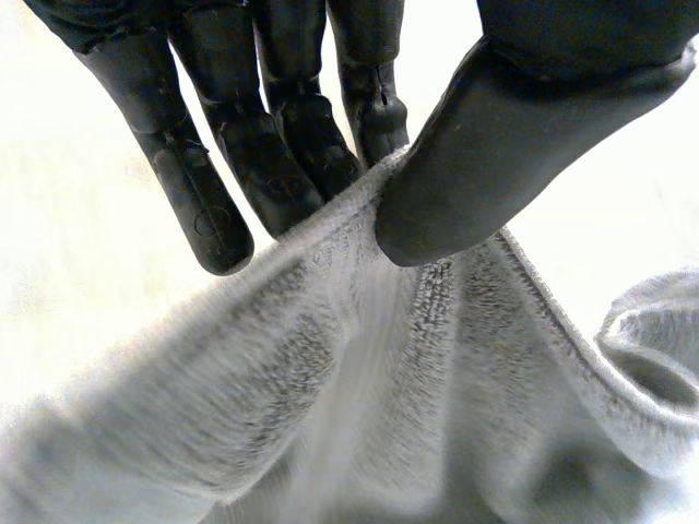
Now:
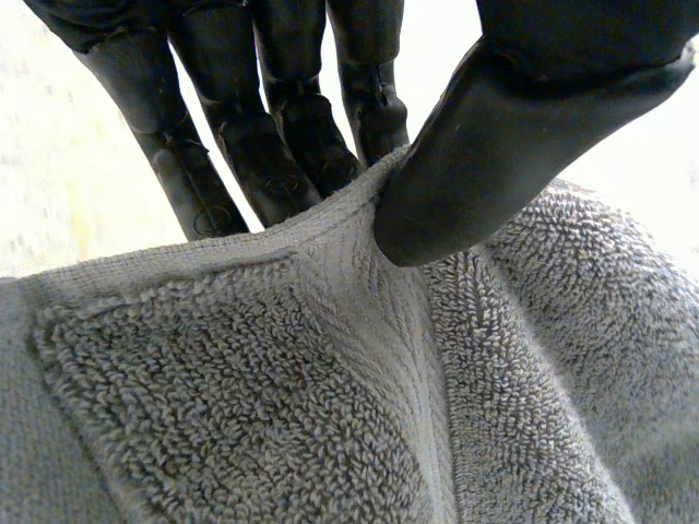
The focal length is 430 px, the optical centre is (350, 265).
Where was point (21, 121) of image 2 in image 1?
out of view
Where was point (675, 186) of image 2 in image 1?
[679, 106]
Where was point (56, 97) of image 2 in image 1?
out of view
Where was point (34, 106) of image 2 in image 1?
out of view
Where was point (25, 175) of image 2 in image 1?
out of view
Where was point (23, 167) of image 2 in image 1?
out of view
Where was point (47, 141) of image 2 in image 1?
out of view
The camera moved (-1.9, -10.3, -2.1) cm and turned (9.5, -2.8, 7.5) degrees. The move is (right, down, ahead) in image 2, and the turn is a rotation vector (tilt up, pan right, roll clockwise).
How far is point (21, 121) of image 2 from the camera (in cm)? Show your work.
Match in image 1: out of view, so can't triangulate
Depth by eye: about 54.6 cm
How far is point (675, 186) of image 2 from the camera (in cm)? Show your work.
Match in image 1: (679, 106)
Lens distortion: small
With the camera's turn undone = (679, 106) rotated by (-9.5, 2.8, -7.5) degrees = (675, 137)
Disparity in y = 137 - 186 = -49 px
Pixels from centre = 137 - 265 = -128 px
Depth = (focal length * move down - pixels from centre * move ahead) / disparity = (430 * (-10.3) - (-128) * (-2.1)) / (-49) = (-4429 - 268.8) / (-49) = -4697.8 / (-49) = 95.9 cm
